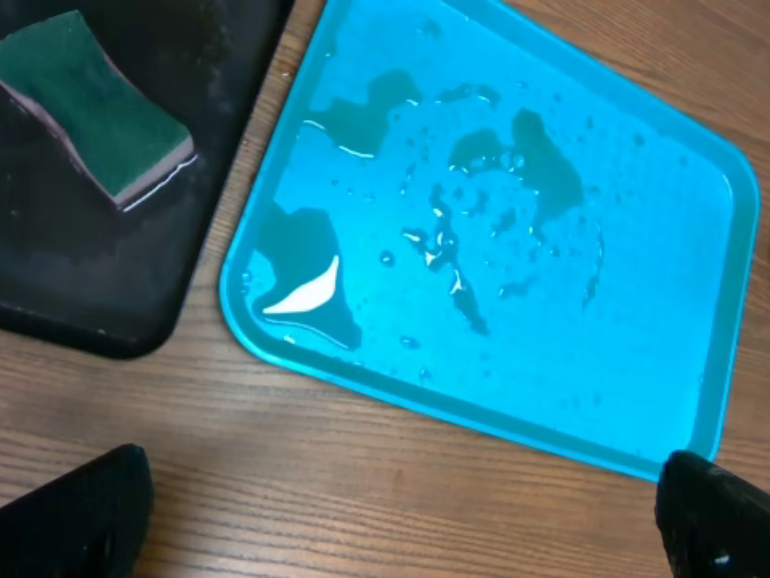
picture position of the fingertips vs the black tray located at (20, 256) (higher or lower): Lower
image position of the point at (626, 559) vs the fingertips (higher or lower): Lower
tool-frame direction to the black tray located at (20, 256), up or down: Down
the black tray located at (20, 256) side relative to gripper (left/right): Left
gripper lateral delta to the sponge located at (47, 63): Left 18.4 centimetres
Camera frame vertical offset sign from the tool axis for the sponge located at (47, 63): Up
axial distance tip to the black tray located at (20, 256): 18.6 centimetres
